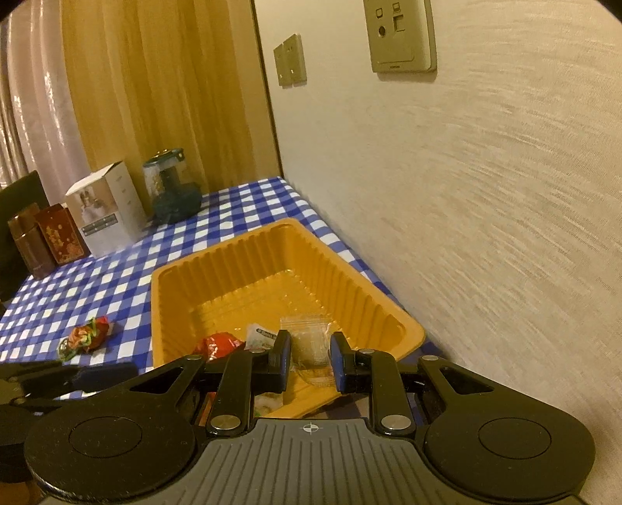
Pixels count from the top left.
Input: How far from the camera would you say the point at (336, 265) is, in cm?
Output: ~30.2 cm
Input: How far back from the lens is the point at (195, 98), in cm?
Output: ~58.7 cm
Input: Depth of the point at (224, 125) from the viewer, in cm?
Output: ~65.1 cm
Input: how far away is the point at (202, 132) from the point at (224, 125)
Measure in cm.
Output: ~6.0 cm
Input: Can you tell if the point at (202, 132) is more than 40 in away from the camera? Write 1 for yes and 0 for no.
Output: 0
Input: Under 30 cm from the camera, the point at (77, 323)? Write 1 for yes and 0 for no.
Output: 0
